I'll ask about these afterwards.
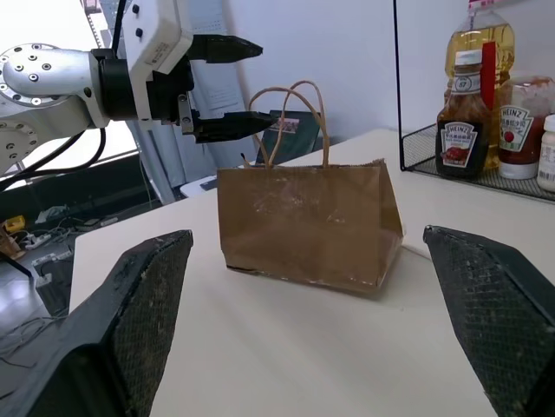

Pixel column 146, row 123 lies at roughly 28 cm from the camera.
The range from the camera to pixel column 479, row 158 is 53 cm.
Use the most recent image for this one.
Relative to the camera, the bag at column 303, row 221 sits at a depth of 36 cm.
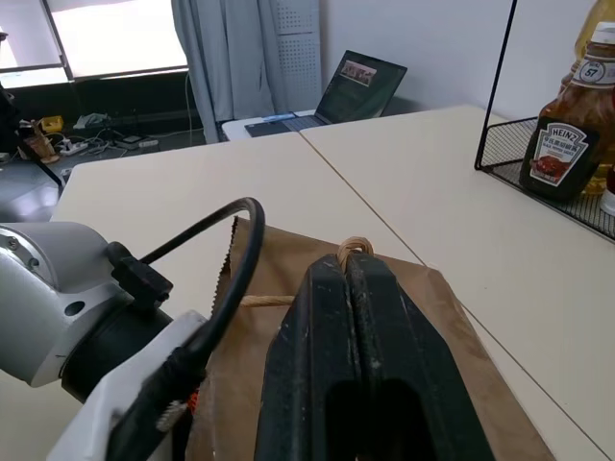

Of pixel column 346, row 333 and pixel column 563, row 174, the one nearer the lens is pixel column 346, row 333.
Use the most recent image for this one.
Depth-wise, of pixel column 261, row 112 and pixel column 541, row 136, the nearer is pixel column 541, row 136.
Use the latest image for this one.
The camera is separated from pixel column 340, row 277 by 8 cm.
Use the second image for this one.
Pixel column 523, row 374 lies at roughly 27 cm from the camera.
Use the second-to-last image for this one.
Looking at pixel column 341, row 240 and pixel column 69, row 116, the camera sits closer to pixel column 69, row 116.
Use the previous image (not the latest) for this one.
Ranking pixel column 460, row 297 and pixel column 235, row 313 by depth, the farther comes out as pixel column 235, row 313.
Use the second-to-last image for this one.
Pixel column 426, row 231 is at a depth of 10 cm.
